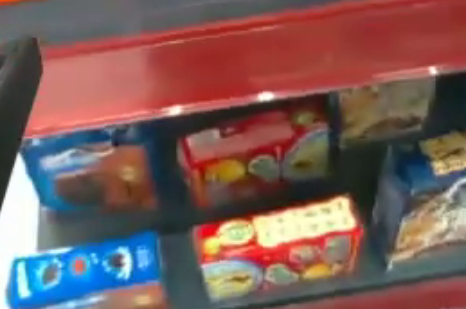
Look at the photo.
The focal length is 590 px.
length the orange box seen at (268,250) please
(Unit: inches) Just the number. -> 5.7
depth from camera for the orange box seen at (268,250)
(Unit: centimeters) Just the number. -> 52.1
